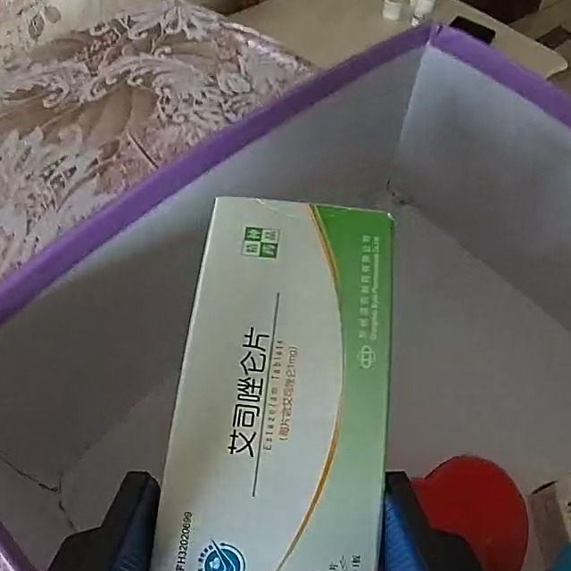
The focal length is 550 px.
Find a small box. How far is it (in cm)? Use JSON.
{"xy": [274, 477], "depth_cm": 10.9}
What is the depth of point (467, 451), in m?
0.227
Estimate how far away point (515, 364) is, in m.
0.248
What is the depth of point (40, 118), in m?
0.332
